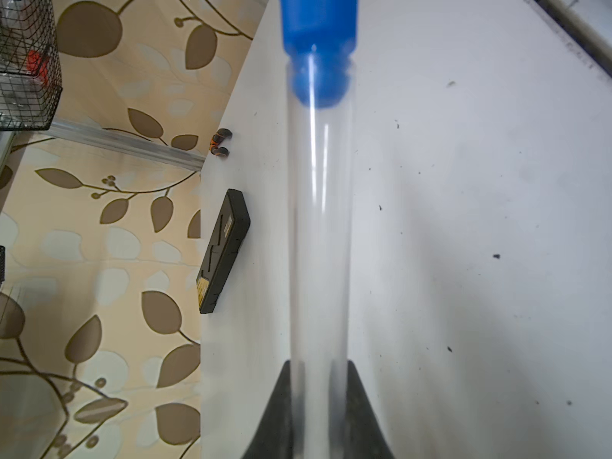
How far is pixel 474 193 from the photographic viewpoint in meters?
0.145

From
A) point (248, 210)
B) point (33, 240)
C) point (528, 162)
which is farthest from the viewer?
point (33, 240)

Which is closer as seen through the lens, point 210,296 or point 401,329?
point 401,329

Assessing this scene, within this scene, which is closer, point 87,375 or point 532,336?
point 532,336

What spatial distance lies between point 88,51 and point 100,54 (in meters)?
0.019

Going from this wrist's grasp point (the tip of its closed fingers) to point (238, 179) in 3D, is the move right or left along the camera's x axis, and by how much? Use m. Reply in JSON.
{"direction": "left", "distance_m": 0.135}

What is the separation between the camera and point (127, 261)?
0.640m

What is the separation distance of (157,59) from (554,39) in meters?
0.718

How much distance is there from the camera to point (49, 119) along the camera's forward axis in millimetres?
522

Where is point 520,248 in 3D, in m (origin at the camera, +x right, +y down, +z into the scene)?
(0.109, 0.009, 0.125)

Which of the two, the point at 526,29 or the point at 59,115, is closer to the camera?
the point at 526,29

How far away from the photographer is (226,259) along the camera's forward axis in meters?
0.467

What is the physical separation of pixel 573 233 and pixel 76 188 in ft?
2.874

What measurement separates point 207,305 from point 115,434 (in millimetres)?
270

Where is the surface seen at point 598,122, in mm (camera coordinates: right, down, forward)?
(129, -44, 106)

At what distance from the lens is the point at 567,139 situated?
0.113 metres

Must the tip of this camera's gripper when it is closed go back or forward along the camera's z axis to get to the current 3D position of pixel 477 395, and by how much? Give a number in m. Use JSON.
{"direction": "forward", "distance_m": 0.039}

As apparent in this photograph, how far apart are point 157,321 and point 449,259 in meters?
0.659

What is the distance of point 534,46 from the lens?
128 mm

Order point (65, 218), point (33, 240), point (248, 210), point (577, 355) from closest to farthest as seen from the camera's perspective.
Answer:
point (577, 355) < point (248, 210) < point (33, 240) < point (65, 218)

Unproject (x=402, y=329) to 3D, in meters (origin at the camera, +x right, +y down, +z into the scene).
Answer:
(0.068, 0.065, 0.175)

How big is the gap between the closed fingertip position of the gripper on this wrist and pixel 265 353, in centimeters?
26.9

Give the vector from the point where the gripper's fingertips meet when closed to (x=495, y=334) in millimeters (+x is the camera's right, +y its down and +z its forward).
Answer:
(95, 2, 35)

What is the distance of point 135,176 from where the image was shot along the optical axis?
74.3 cm

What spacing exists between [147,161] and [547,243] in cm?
90.7

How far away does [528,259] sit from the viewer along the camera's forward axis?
121mm

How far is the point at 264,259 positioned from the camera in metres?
0.370
